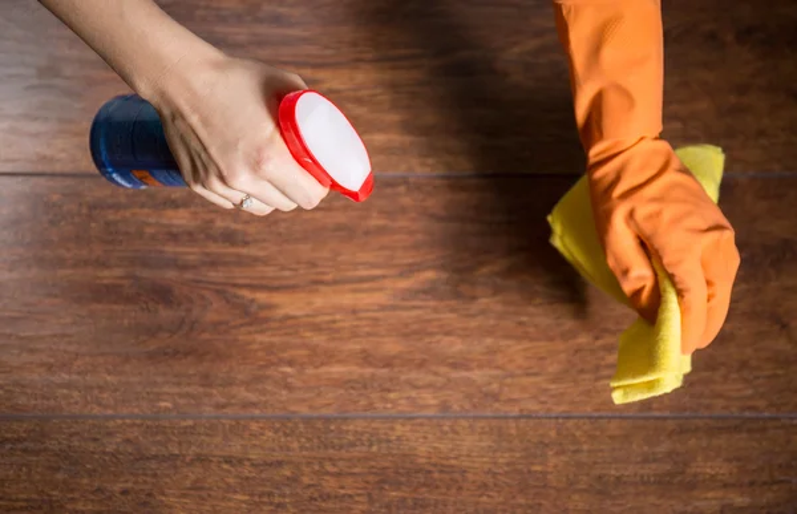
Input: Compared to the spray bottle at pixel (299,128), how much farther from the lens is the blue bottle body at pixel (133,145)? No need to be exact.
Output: Around 18 cm.
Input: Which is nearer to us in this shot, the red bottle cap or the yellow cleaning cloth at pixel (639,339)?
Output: The red bottle cap.
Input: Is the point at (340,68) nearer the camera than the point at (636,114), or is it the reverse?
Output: The point at (636,114).
